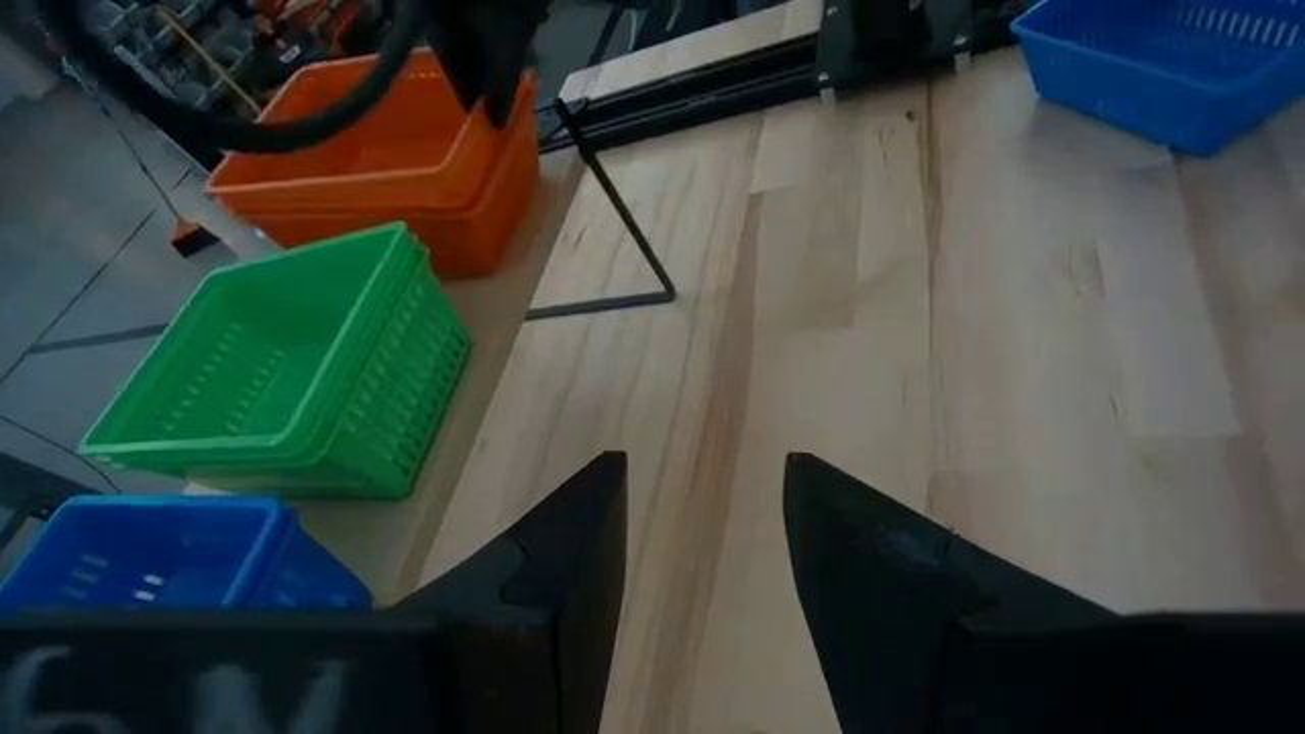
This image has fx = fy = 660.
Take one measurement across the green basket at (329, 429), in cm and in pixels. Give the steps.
Actual size ≈ 15.6 cm
Edges: (145, 360), (463, 360)
Size in the image = 463 − 145 = 318 px
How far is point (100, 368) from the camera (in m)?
3.066
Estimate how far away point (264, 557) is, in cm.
22.1
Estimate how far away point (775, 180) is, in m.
0.559
